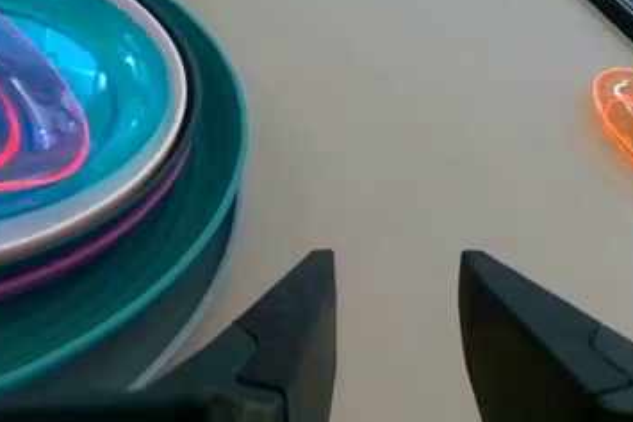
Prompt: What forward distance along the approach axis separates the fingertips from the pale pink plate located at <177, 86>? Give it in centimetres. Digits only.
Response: 13.5

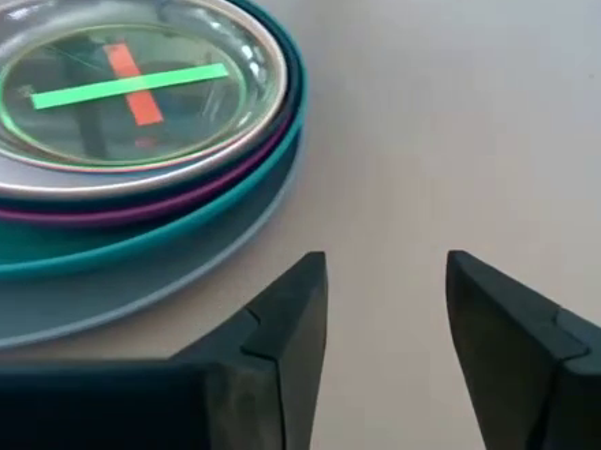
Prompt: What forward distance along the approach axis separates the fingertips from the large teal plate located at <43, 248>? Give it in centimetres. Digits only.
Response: 7.3

